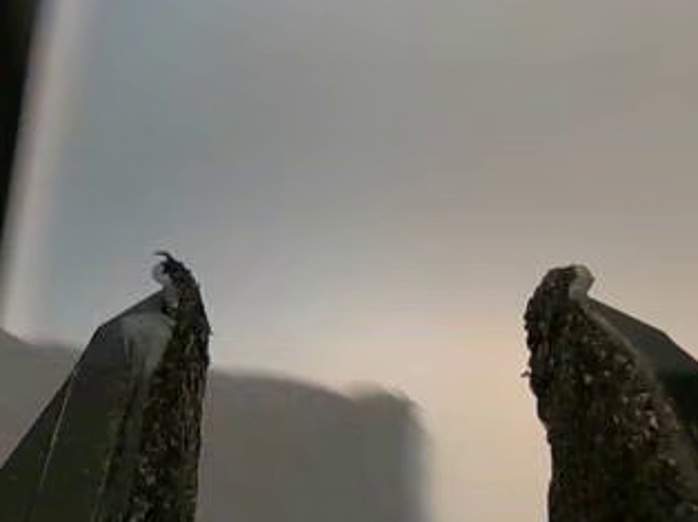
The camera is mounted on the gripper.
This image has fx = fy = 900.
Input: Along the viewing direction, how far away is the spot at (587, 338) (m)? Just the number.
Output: 0.097
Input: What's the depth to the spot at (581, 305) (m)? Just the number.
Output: 0.102
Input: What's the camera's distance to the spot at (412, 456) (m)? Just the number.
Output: 0.457
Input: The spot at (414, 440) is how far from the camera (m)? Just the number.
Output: 0.464
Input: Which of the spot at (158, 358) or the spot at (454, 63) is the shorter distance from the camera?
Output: spot at (158, 358)
